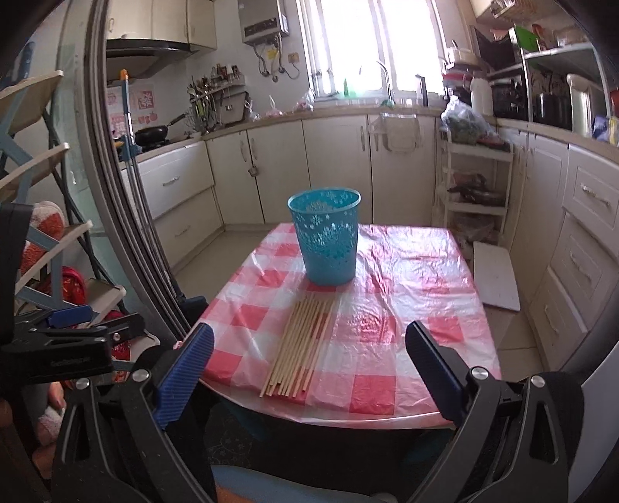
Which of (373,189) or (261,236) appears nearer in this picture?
(373,189)

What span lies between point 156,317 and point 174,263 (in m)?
0.89

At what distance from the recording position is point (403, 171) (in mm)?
1163

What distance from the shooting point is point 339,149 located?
1215 mm

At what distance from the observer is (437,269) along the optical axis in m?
0.44

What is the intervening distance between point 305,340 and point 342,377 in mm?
87

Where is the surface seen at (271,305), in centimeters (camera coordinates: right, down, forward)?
(-6.9, 8.4, 42.0)

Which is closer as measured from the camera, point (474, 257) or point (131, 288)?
point (131, 288)

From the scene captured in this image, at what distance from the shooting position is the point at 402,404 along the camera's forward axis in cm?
22.8

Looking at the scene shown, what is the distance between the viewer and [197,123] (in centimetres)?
168.1

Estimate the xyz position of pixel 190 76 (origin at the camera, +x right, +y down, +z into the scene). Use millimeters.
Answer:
(-1072, -1648, 1465)

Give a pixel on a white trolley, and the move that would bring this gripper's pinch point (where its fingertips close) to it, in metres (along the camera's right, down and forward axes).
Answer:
(476, 194), offset (0.770, -0.337, 0.741)

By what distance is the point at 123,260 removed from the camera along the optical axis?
0.45m

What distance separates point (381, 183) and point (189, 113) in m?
1.76

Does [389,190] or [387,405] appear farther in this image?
[389,190]

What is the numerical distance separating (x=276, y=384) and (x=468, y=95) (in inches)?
67.32

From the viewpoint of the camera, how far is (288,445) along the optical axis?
1.725ft

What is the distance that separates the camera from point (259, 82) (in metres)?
1.52
